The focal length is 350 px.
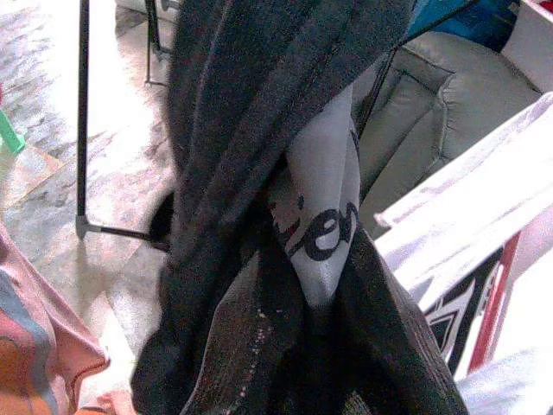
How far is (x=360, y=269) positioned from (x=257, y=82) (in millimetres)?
39

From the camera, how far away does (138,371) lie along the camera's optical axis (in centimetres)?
11.8

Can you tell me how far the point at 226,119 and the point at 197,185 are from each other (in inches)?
0.76

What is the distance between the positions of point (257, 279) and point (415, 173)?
0.745 meters

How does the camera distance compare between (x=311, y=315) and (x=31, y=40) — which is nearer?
(x=311, y=315)

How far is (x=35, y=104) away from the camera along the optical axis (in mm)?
1110

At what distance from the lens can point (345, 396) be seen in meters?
0.060

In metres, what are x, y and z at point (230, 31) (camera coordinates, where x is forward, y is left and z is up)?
(0.063, 0.008, 0.031)

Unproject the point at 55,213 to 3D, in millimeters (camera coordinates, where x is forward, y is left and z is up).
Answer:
(909, 583, -28)

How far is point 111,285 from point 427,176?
75.8cm

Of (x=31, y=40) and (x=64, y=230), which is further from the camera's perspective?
(x=31, y=40)

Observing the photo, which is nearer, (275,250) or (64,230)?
(275,250)

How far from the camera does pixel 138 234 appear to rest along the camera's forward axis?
0.892 metres

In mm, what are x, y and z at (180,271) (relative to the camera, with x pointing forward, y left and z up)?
(98, 27, -19)

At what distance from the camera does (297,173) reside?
0.066m

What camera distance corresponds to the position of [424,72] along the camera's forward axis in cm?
77.8

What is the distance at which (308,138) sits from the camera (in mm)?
64

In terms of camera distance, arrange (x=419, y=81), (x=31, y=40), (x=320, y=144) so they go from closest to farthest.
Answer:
(x=320, y=144), (x=419, y=81), (x=31, y=40)

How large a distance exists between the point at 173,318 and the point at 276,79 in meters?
0.080

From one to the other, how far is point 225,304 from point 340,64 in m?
0.047

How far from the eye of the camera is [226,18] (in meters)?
0.063

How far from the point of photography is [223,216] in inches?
3.20

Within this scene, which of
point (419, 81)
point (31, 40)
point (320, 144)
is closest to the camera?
point (320, 144)
